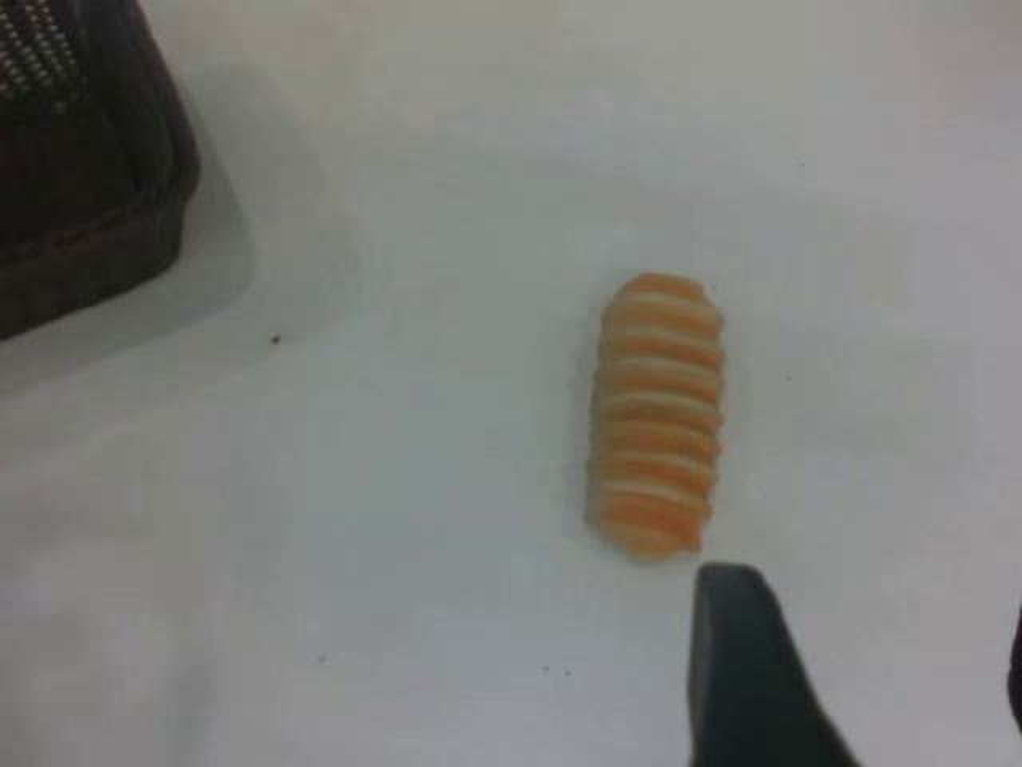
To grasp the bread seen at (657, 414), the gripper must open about 6.5 centimeters.
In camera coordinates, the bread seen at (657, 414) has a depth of 46.7 centimeters.
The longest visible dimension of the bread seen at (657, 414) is 15.0 centimeters.
